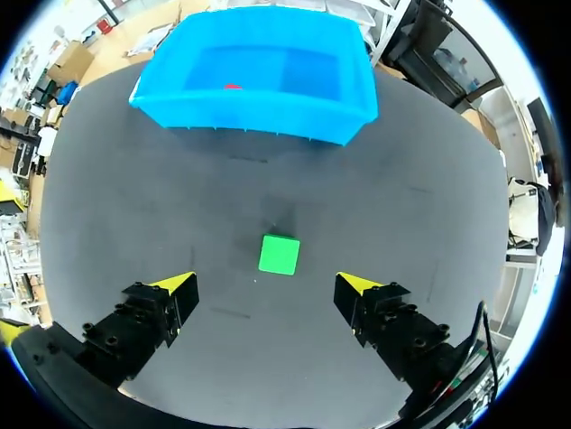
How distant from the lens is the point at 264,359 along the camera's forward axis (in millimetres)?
170

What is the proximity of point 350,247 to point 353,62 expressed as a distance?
0.190 metres

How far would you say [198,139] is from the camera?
180 mm

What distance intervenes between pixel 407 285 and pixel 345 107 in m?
0.202

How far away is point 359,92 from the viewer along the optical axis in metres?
0.130

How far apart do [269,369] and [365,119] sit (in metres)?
0.270

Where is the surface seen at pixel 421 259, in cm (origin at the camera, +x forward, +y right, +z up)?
(18.5, 16.7, -5.6)

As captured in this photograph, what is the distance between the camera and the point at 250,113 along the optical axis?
148mm

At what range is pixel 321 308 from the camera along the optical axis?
177 mm

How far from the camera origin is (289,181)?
183mm

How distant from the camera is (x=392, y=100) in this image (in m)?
0.196

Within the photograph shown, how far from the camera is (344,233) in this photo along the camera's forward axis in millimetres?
182

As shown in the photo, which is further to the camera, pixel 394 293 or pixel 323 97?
pixel 323 97

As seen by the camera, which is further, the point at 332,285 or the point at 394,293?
the point at 332,285

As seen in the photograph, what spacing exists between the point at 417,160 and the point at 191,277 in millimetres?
261

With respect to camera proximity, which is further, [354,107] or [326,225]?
[326,225]

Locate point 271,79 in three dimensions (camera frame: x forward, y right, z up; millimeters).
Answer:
(188, -15, 161)

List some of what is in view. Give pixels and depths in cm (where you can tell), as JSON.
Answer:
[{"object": "green cube", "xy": [278, 254], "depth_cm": 15.1}, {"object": "red cube", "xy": [232, 87]}, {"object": "blue plastic box", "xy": [259, 120], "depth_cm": 16.1}]
